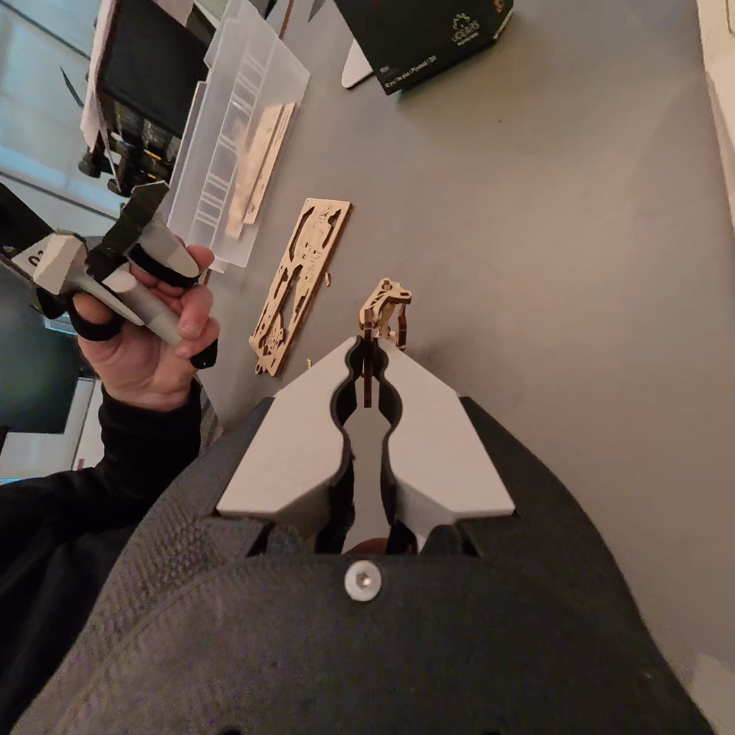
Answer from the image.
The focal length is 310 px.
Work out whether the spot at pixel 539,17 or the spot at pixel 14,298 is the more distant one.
spot at pixel 14,298

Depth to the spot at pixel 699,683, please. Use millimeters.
78

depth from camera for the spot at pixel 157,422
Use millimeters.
309

